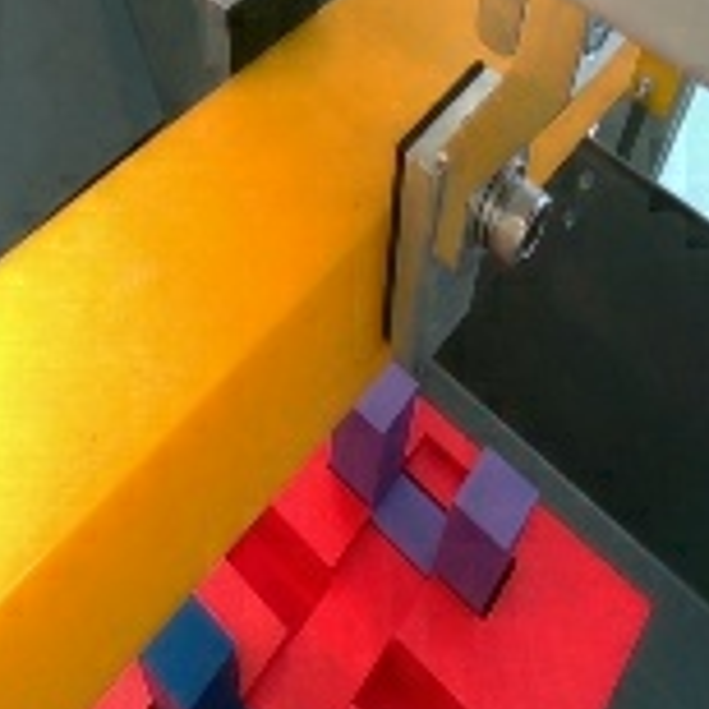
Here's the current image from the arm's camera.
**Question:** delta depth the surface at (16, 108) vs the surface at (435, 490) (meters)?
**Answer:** approximately 0.112 m

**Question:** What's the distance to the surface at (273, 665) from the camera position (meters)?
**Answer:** approximately 0.355 m

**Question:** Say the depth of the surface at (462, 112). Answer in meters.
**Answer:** approximately 0.111 m

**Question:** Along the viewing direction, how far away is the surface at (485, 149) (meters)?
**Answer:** approximately 0.108 m

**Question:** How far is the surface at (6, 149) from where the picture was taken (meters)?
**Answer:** approximately 0.517 m

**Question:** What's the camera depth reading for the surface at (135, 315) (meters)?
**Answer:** approximately 0.101 m

